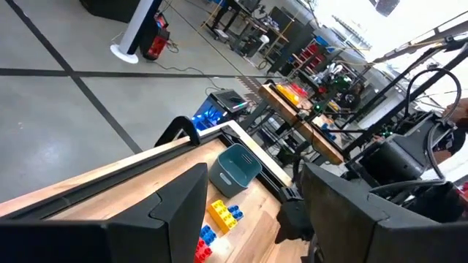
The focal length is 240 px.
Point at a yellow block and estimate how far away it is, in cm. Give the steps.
Pixel: (227, 222)
Edge pixels: (212, 203), (231, 228)
Apparent size = √((231 − 212)² + (228 − 203)²) = 31 px
Actual size ≈ 6.3 cm
Depth = focal length × actual size ÷ apparent size = 240 × 6.3 ÷ 31 = 48.8 cm
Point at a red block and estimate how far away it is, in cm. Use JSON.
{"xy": [203, 252], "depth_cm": 40.1}
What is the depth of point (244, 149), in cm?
67.7
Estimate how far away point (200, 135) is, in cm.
66.0
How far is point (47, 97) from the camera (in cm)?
150.6
